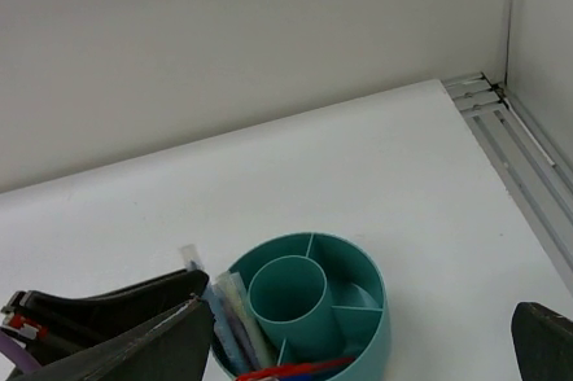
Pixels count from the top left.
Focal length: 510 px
Question: Question for the scene: gripper goes 20 cm ahead in its facing direction — is the teal divided bowl seen at (x=309, y=272) still beyond it?
Answer: no

Question: Where is the teal divided bowl seen at (x=309, y=272) left-right relative to the gripper fingers, and how far? Answer in a sentence.
Answer: Laterally, the teal divided bowl seen at (x=309, y=272) lies away from the gripper tips by 4.1 cm left.

